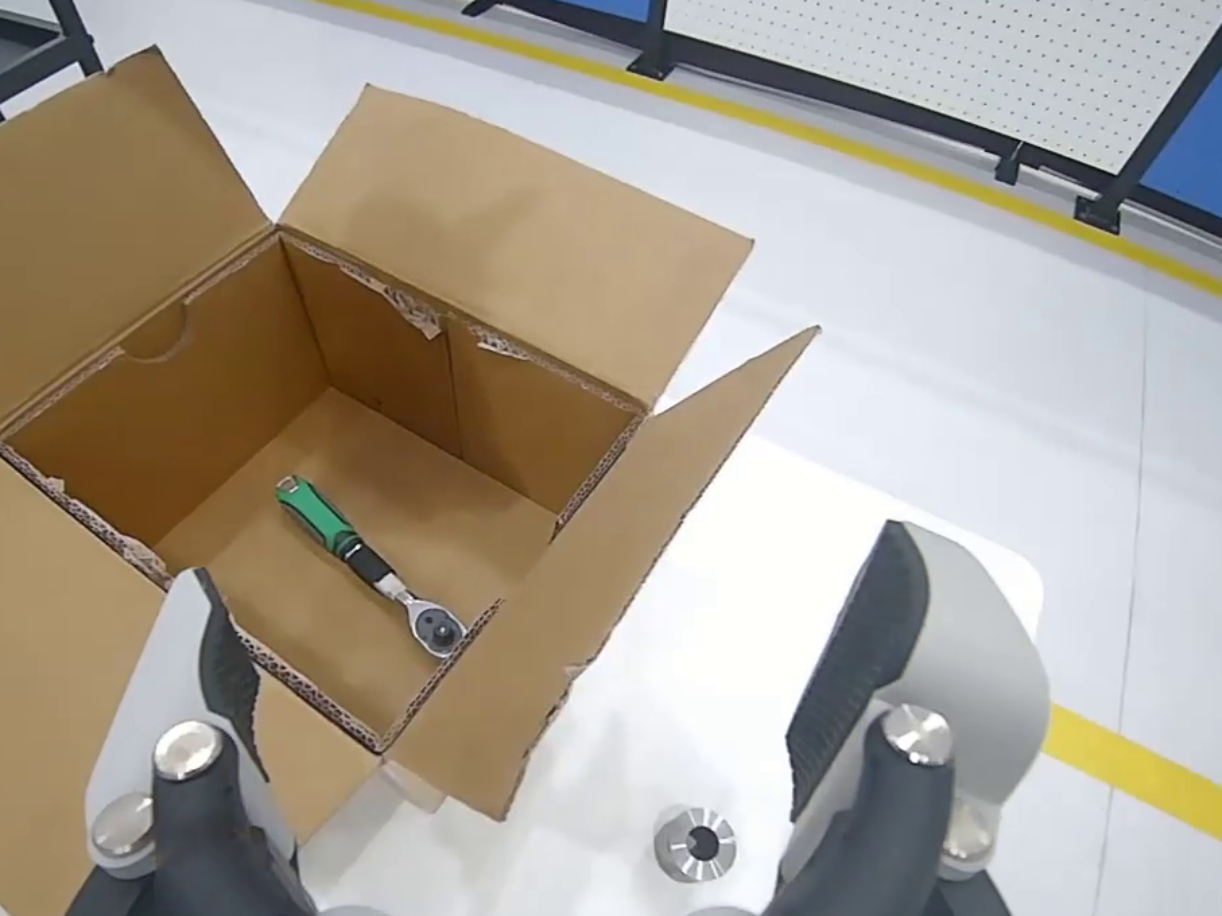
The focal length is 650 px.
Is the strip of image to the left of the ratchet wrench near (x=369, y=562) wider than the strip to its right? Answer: No
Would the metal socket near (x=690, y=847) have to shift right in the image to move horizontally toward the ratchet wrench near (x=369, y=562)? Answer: No
